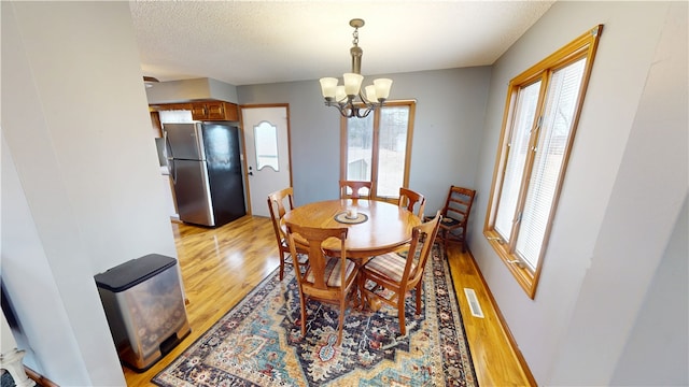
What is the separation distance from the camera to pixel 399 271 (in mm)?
1773

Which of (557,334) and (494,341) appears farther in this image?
(494,341)

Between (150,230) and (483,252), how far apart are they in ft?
9.74

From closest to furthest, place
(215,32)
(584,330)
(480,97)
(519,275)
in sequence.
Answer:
(584,330), (519,275), (215,32), (480,97)

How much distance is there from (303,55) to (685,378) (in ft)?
9.57

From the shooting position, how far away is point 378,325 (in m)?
1.82

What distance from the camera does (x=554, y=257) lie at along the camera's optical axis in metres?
1.29

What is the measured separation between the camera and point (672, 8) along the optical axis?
0.43 m

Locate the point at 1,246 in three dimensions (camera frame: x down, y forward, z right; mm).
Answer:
(255, 1109, -1643)

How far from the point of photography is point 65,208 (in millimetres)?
1031

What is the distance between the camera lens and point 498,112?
7.90ft

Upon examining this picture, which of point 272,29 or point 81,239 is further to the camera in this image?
point 272,29

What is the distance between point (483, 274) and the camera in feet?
7.72

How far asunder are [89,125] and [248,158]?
2.92 metres

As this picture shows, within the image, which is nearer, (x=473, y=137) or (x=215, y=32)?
(x=215, y=32)

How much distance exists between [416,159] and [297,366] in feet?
8.85

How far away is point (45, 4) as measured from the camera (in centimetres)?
107

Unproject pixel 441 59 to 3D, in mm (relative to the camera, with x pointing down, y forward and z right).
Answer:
(-1497, 2586, 1088)

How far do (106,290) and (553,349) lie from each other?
8.29ft

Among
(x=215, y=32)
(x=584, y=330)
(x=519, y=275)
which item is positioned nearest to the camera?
(x=584, y=330)

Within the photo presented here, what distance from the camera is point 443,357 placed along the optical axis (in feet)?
5.10

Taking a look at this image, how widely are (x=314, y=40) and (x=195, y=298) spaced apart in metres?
2.60

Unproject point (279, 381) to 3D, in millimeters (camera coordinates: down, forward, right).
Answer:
(1140, 1405, -395)
